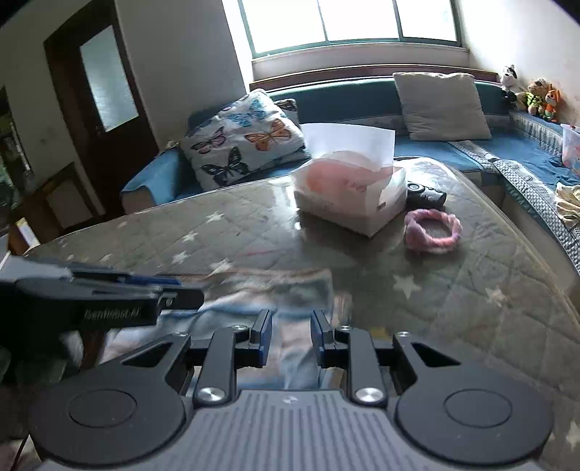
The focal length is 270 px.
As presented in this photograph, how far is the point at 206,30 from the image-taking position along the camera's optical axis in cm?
129.3

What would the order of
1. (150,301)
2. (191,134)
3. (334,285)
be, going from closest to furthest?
(150,301), (334,285), (191,134)

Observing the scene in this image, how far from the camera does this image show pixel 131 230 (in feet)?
1.441

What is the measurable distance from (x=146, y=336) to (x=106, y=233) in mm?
361

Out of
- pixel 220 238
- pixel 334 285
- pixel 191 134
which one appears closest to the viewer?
pixel 334 285

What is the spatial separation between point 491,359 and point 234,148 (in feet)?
4.621

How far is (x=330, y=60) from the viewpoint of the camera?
6.174 feet

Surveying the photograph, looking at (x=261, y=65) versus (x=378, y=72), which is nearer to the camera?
(x=378, y=72)

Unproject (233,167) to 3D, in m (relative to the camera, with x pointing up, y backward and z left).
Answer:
(0.438, -1.335, 0.294)

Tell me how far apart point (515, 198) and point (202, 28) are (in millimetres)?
2100

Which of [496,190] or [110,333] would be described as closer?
[110,333]

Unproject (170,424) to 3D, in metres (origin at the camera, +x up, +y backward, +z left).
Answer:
(-0.036, -0.044, 0.025)

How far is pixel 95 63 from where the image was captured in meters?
1.514

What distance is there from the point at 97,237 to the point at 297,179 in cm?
44.2

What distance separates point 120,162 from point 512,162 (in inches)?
116.13

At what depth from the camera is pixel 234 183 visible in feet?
4.405

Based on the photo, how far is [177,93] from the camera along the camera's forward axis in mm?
1573

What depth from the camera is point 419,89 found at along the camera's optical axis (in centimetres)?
130.1

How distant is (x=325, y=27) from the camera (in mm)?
1794

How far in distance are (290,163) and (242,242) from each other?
3.758 ft

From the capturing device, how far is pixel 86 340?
0.252m

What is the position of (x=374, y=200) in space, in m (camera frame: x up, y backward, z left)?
(0.052, -0.265, -0.087)
